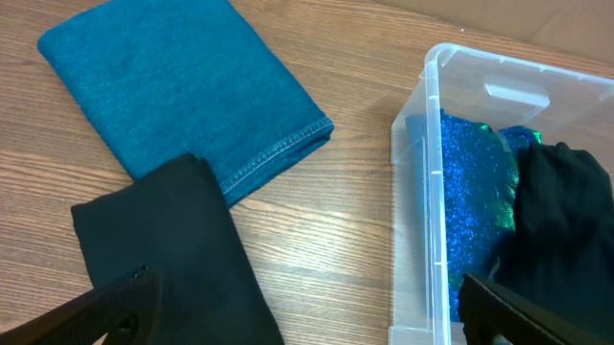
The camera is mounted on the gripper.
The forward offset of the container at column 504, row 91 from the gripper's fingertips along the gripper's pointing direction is 0.32 metres.
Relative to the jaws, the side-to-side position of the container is 0.24 metres to the right.
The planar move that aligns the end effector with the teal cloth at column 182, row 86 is 0.14 metres to the left and 0.00 metres up.
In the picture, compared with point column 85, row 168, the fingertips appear lower.
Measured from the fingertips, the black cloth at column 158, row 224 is 0.23 metres away.
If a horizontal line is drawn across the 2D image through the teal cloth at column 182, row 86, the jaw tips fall below it.
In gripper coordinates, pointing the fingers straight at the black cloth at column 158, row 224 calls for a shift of 0.14 metres to the left and 0.09 metres down.
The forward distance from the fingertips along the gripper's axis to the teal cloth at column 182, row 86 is 0.29 metres.
